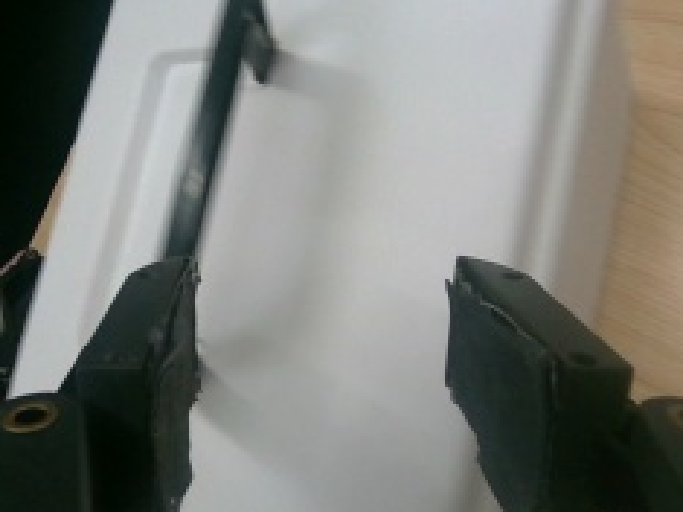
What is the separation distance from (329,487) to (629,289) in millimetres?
166

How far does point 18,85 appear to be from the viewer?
1014 millimetres

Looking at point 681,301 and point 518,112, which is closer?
point 518,112

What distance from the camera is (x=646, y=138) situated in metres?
0.276

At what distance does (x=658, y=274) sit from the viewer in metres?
0.263

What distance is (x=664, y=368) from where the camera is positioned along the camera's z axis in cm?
25.5

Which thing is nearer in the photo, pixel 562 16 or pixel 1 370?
pixel 562 16

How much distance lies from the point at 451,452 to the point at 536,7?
106mm

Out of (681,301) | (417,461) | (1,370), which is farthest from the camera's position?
(1,370)

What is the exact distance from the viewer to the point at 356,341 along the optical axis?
6.36 inches

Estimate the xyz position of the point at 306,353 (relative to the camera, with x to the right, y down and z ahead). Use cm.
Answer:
(-1.0, 2.6, 16.8)

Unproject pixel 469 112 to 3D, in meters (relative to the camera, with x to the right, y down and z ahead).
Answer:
(0.031, -0.035, 0.161)

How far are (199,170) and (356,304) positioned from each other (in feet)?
0.182

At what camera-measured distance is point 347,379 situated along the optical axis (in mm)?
160

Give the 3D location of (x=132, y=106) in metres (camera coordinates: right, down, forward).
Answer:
(-0.078, -0.056, 0.229)

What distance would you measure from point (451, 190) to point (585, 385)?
0.091 metres

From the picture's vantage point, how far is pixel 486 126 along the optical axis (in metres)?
0.158

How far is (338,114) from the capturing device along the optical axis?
0.588 feet

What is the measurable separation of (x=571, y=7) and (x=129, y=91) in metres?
0.154

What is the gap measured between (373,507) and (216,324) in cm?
6.8

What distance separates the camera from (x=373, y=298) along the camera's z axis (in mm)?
162

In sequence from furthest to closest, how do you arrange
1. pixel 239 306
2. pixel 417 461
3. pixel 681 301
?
pixel 681 301, pixel 239 306, pixel 417 461

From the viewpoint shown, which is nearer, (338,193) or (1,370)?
(338,193)
